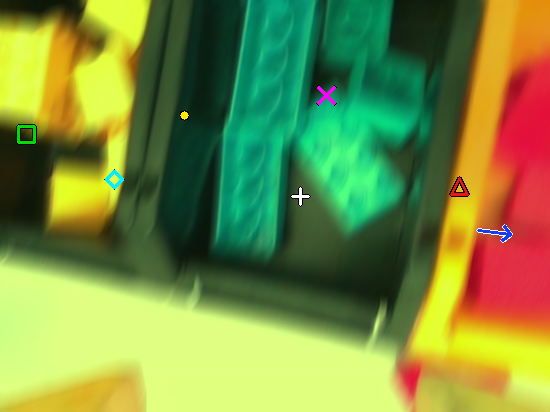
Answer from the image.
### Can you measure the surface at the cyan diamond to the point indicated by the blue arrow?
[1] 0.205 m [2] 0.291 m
1

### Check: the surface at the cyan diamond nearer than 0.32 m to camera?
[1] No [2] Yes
2

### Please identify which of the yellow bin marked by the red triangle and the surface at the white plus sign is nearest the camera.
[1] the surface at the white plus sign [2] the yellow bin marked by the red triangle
2

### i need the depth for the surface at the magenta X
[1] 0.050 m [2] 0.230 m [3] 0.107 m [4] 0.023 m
2

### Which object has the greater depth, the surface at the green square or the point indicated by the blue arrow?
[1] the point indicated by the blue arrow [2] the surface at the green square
2

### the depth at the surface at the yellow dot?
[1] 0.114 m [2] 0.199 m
2

